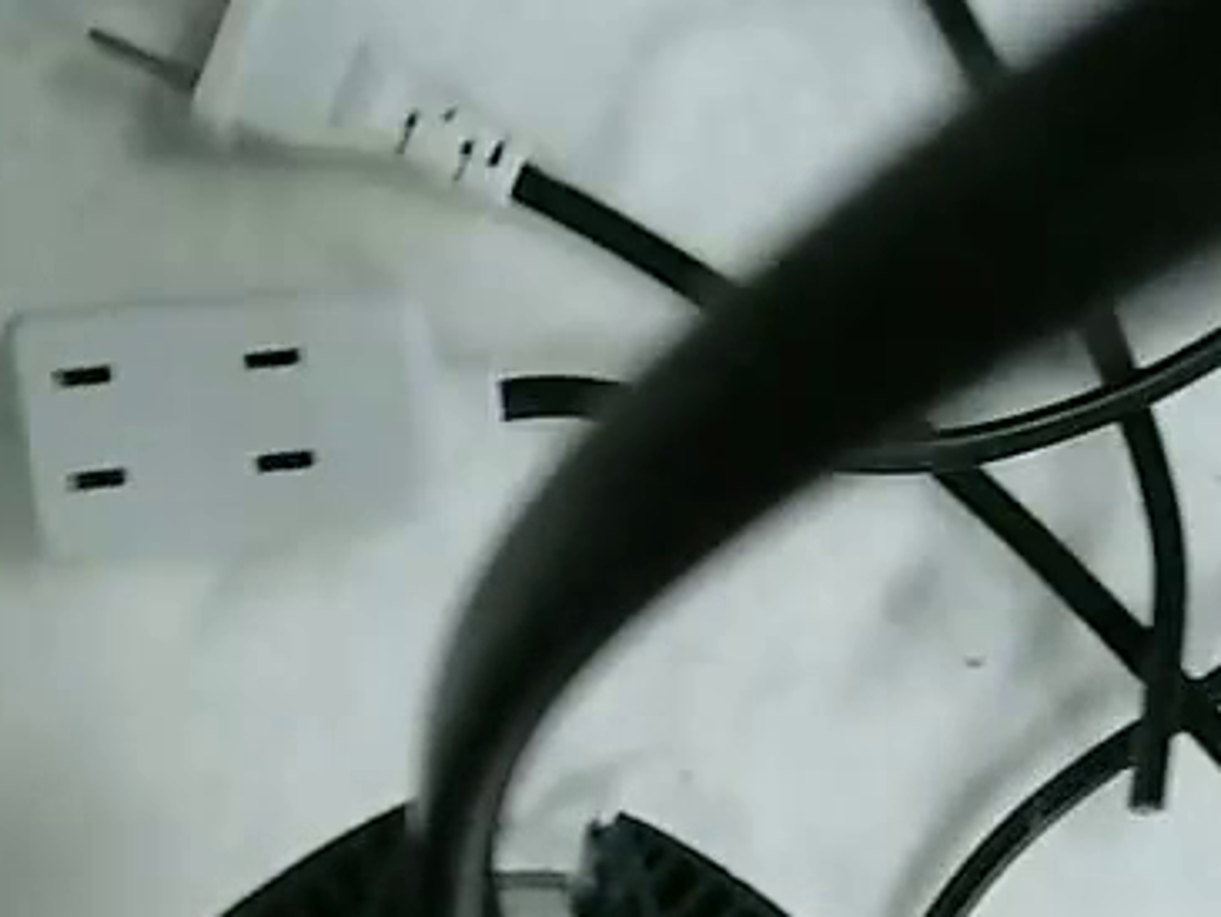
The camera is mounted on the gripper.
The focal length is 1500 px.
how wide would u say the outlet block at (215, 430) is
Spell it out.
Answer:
Three centimetres.
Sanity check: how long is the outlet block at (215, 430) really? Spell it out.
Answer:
Five centimetres.
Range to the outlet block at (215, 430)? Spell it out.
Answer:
Nineteen centimetres.
